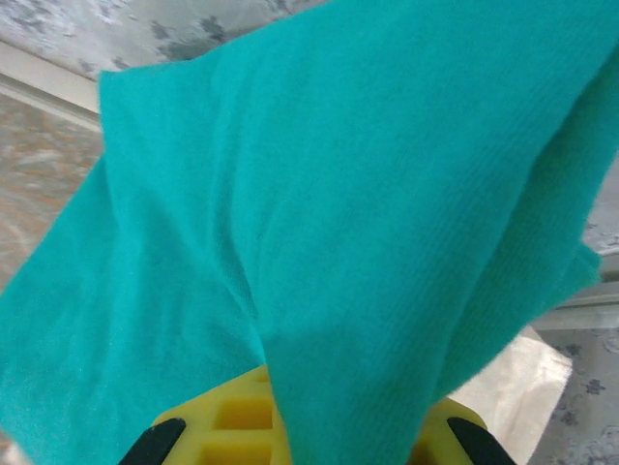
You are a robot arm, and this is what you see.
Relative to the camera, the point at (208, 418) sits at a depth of 6.4 cm.
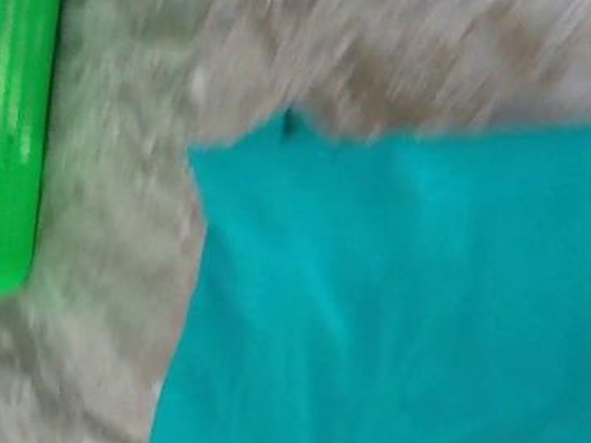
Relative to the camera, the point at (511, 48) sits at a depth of 22.9 cm.
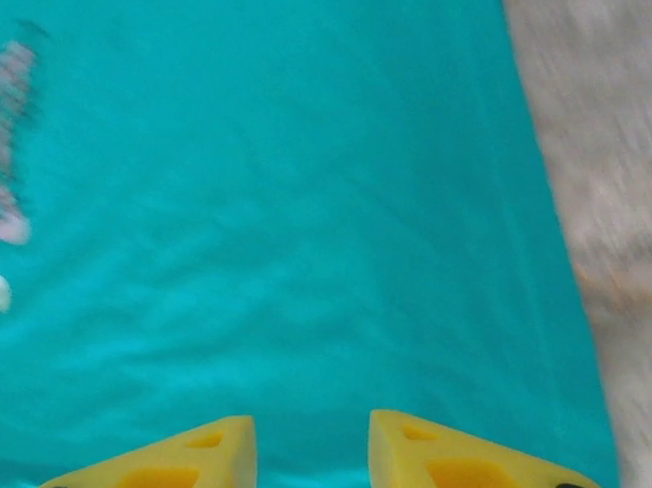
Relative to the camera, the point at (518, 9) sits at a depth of 20.6 cm.
